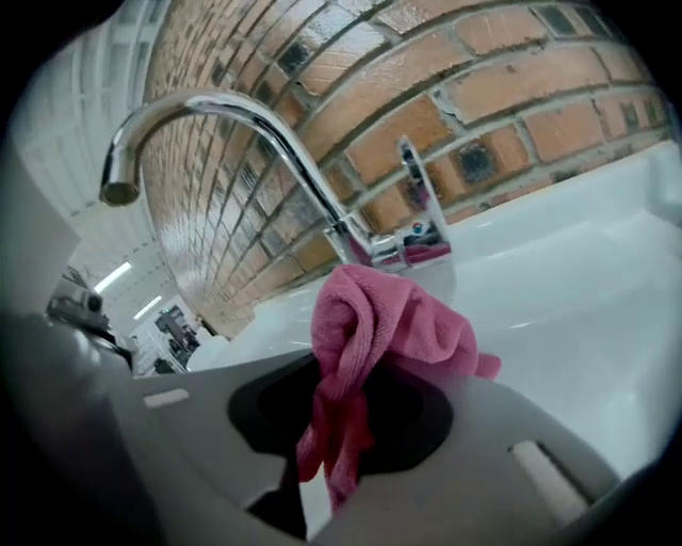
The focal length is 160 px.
distance from camera to the pink cloth at (405,319)? A rough figure will do. Don't use digits.
Answer: Eight centimetres.
What depth does the camera see the spot at pixel (436,183) at? A rough figure will do. Don't use digits.
Answer: Fourteen centimetres.
Who's farther from the camera here, the spot at pixel (303,341) or the spot at pixel (223,338)?
Answer: The spot at pixel (223,338).
What is the distance between the camera and the spot at pixel (198,323)? A rough figure will do. Don't use digits.
Answer: Two hundred sixty-three centimetres.
Distance, the spot at pixel (436,183) to the pink cloth at (405,319)? A rough figure will do. Don't use digits.
Answer: Fourteen centimetres.
